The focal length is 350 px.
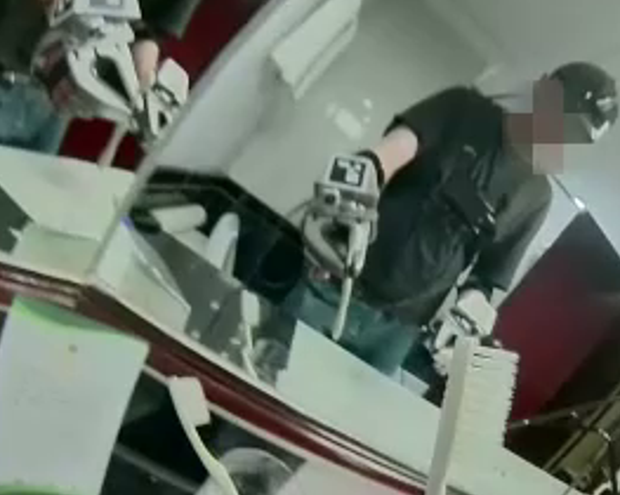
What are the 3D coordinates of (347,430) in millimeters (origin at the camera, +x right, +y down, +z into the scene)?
(28, 166, 299)

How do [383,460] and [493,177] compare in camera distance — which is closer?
[383,460]

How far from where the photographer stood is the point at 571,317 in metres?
1.558

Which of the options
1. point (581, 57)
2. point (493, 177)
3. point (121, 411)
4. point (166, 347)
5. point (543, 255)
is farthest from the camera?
point (543, 255)

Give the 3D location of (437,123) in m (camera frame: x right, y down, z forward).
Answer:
(0.300, -0.322, 0.865)

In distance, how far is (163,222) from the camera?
1182 millimetres

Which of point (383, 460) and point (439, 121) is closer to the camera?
point (383, 460)

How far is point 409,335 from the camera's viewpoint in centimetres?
93.5

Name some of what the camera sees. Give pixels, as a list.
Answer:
- white toothbrush (446, 434)

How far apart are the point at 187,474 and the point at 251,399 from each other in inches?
4.45

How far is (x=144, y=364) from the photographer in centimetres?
27.9

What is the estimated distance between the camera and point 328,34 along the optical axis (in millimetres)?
1179

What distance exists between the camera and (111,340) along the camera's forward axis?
236 millimetres

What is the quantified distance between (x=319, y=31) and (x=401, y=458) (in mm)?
1202

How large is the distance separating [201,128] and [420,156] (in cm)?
62.9

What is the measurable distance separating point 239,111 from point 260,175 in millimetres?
462

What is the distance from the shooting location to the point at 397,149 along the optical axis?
2.717 feet

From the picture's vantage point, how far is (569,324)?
5.123ft
